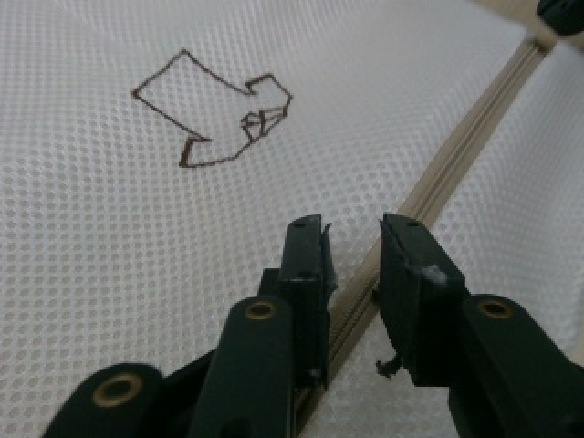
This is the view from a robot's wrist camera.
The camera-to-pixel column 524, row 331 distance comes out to 6cm.
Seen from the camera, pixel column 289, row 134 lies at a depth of 17cm.
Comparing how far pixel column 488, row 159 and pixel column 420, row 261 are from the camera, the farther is pixel column 488, row 159.
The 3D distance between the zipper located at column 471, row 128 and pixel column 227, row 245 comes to 12cm.
